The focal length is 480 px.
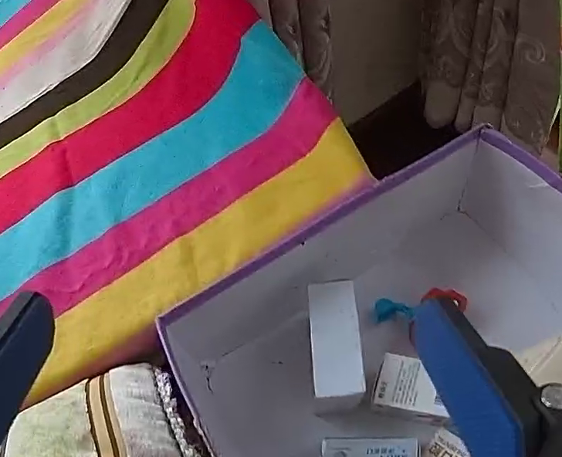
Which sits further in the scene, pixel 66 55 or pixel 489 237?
pixel 66 55

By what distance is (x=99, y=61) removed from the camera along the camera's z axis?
453 mm

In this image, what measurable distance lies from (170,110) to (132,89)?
56 mm

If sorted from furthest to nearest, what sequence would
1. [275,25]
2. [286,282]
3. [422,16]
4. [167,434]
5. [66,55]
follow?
[422,16] > [275,25] > [66,55] > [286,282] > [167,434]

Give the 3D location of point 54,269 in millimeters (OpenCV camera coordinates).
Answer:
(-166, 34, 324)

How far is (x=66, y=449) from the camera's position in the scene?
0.207 m

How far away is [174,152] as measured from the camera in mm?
381

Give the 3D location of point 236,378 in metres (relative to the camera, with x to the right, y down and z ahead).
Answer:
(-0.034, 0.123, 0.373)

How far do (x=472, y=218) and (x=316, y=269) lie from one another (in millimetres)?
174

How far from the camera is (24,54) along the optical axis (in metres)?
0.476

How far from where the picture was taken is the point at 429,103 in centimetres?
104.5

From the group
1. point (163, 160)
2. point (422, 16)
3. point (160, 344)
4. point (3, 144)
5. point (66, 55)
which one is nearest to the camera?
point (160, 344)

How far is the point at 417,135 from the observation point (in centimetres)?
110.9

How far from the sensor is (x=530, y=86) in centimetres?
79.1

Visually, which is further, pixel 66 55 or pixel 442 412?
pixel 66 55

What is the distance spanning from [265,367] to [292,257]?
10.7 centimetres

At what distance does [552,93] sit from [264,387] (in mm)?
736

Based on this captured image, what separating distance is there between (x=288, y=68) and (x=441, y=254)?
0.214 meters

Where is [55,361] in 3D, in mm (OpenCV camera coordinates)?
(-146, 93, 284)

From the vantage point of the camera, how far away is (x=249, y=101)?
391mm

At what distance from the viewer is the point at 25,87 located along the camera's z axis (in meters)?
0.457

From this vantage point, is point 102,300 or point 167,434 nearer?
point 167,434
